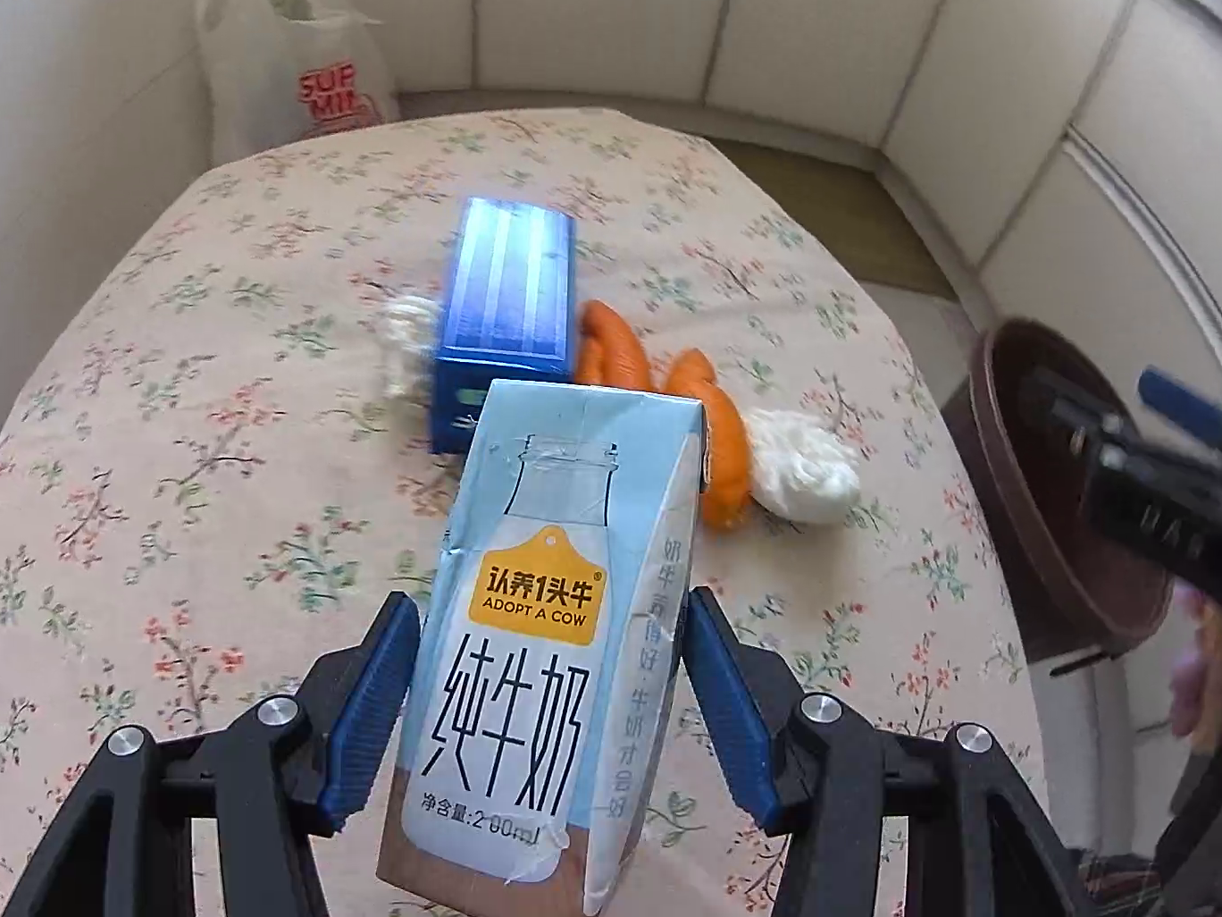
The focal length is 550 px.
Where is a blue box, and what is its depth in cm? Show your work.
Pixel: (512, 315)
Edges: (435, 324), (576, 331)
Size in the image = √((576 - 435)² + (331 - 324)²) = 141 px
Physical size ≈ 6.0 cm
Distance = focal length × physical size / size in the image = 550 × 6.0 / 141 = 23.4 cm
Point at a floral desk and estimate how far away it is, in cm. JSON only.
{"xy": [221, 431], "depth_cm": 24.1}
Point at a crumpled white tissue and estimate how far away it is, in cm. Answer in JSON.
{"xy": [802, 466], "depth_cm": 21.5}
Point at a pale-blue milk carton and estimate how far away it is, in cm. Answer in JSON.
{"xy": [539, 645], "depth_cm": 9.9}
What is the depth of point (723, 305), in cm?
29.9
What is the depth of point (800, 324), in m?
0.301
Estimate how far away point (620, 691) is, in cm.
9.3
